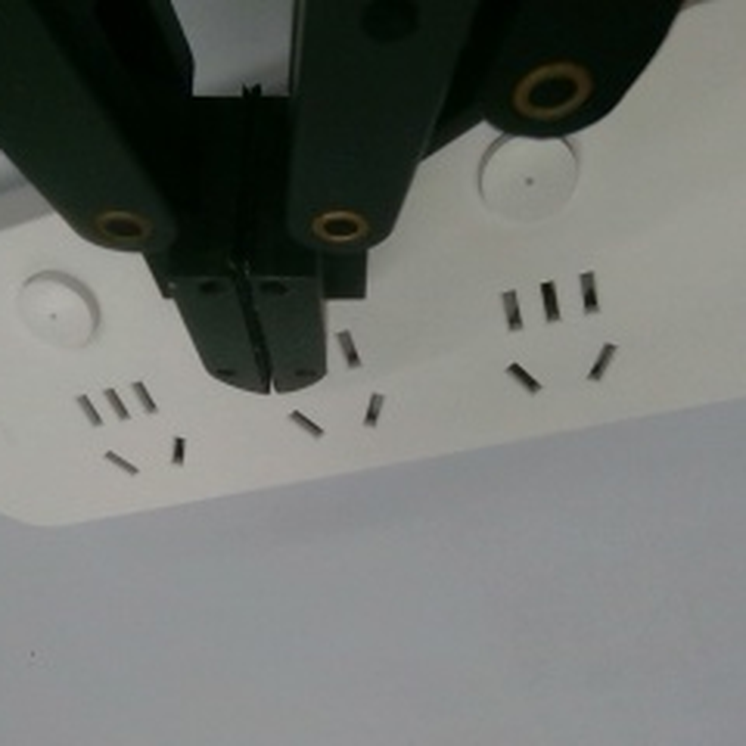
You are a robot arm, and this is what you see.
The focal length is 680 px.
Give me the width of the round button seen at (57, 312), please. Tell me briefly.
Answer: Somewhere near 0.6 inches.
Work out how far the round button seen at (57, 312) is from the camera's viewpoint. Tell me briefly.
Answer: Maybe 4.8 inches.
